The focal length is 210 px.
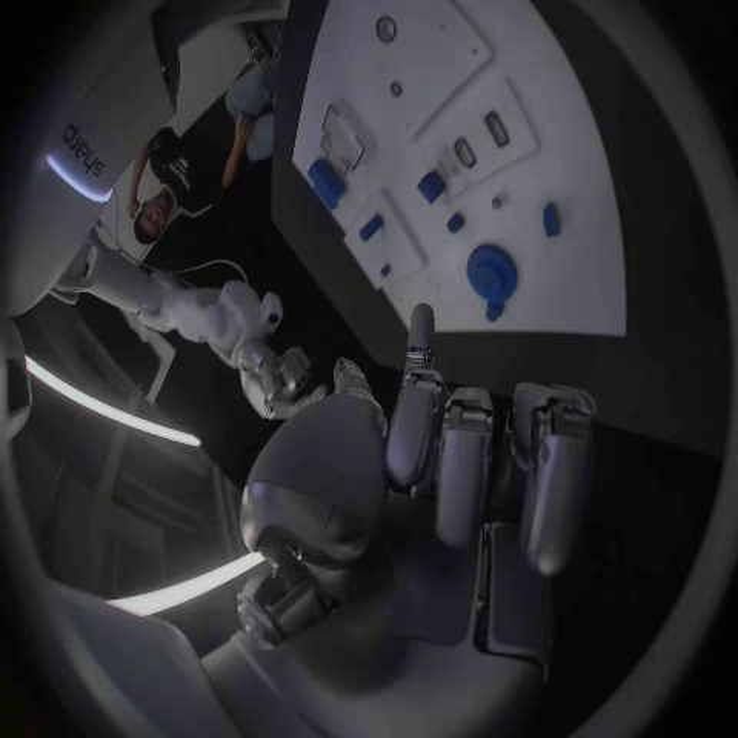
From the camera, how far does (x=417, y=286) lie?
1.097ft

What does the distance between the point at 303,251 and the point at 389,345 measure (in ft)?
1.15

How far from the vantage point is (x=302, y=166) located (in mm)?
304

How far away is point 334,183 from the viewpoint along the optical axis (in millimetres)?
269

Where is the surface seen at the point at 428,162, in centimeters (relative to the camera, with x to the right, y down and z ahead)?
(5.7, -17.0, 16.9)

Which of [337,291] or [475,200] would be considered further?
[337,291]

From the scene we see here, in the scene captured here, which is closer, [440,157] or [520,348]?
[440,157]

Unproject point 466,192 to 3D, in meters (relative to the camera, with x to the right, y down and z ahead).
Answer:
(0.097, -0.145, 0.172)

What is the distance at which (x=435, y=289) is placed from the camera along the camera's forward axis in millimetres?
306

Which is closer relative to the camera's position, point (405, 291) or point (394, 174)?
point (394, 174)

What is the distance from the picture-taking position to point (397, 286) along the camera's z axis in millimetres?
373

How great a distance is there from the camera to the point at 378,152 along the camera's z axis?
0.20m

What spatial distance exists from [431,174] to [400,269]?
150 mm

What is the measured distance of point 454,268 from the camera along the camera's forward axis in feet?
0.83

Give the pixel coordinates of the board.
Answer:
(585, 292)

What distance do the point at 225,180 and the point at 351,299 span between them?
1.06 m

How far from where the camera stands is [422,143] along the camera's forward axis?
164 millimetres

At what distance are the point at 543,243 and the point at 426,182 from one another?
0.12 meters
